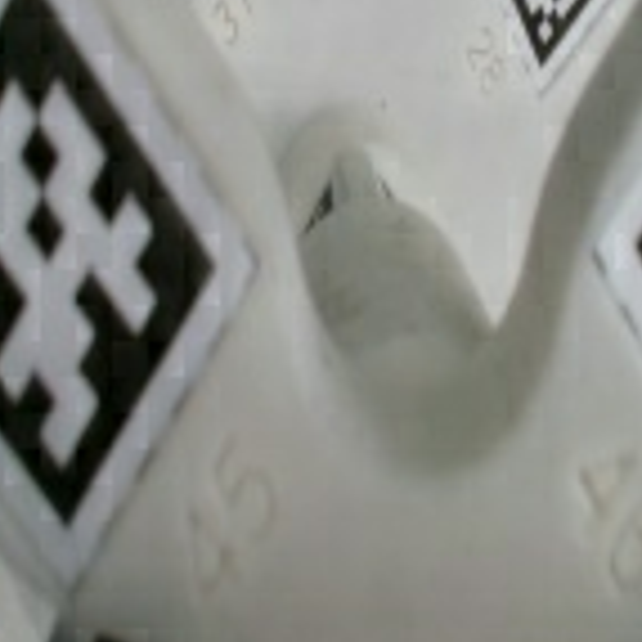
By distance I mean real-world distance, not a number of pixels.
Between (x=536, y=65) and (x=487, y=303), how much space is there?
0.036 metres

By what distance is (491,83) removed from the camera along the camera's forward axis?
17.0 cm

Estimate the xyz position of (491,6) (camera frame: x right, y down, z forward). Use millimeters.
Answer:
(41, -43, 167)

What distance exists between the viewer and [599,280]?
5.3cm

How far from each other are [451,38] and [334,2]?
2.9cm

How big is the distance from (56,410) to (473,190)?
0.134 metres

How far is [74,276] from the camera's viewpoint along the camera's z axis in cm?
5.4

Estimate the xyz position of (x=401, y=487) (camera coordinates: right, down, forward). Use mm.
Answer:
(7, 8, 58)

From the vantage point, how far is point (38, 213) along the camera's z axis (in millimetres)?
52

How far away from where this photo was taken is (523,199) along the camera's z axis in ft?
0.577

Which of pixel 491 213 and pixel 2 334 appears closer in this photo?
pixel 2 334

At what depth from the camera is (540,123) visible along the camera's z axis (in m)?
0.173

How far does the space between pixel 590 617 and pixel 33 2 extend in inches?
2.03

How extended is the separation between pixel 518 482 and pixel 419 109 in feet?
0.390

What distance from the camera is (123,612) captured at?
6.1 cm

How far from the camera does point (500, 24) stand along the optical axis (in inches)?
6.60

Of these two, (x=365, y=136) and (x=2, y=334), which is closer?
(x=2, y=334)

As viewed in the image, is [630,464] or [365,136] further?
[365,136]

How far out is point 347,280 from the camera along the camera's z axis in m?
0.091

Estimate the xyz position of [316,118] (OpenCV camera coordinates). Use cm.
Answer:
(-0.1, -2.7, 16.9)
